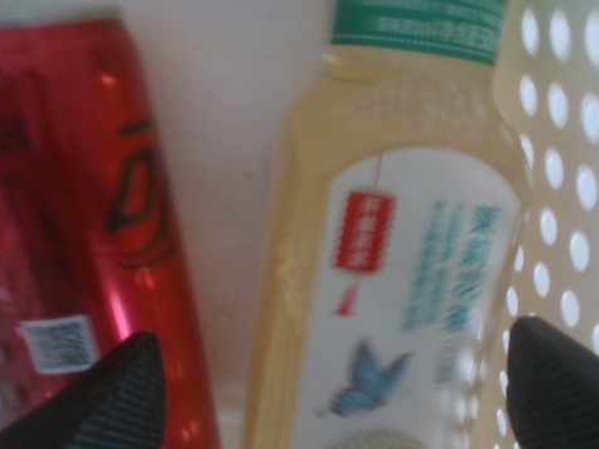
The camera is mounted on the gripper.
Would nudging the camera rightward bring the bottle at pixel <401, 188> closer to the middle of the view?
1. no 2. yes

2

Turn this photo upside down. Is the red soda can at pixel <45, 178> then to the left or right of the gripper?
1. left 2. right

2

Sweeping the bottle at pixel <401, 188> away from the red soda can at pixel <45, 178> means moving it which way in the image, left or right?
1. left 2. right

2

